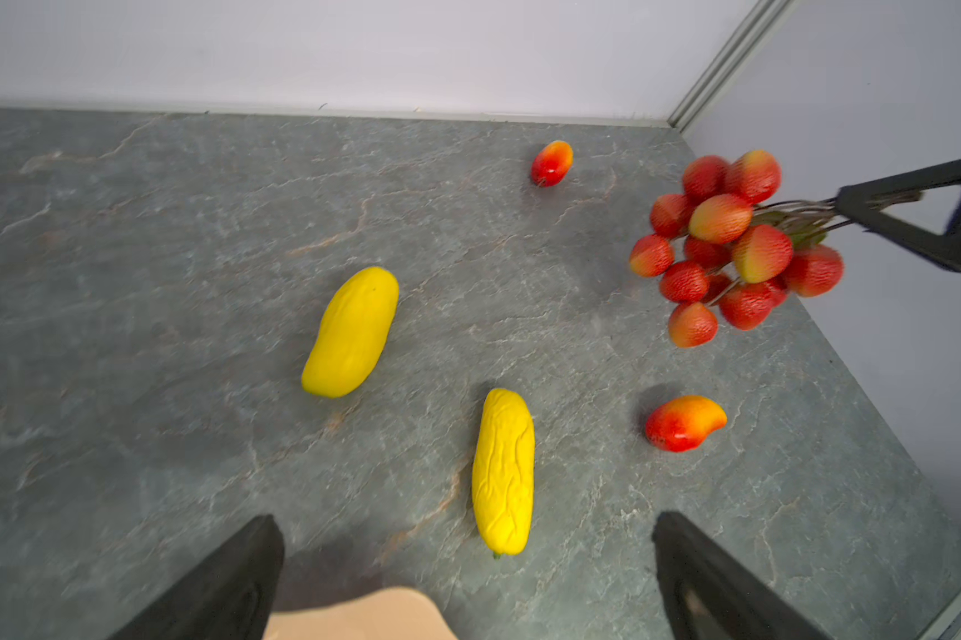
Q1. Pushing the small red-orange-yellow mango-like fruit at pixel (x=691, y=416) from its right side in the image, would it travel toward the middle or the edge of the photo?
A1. The middle.

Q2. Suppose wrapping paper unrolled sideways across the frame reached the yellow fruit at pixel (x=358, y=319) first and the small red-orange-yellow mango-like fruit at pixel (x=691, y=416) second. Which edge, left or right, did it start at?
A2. Left.

